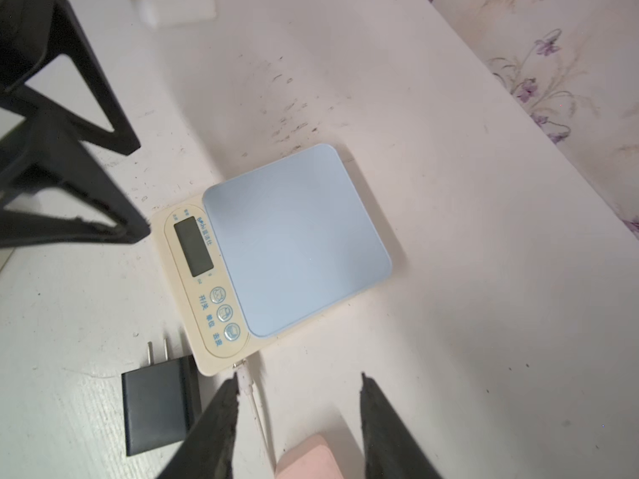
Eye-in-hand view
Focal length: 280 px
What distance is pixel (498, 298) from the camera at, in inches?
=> 11.1 inches.
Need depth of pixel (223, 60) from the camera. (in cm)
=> 30.6 centimeters.
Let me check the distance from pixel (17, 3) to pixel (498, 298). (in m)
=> 0.363 meters.
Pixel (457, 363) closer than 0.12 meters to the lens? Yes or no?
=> No.
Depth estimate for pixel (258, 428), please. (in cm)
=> 22.2 centimeters.
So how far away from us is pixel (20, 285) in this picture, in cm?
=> 22.0 centimeters.
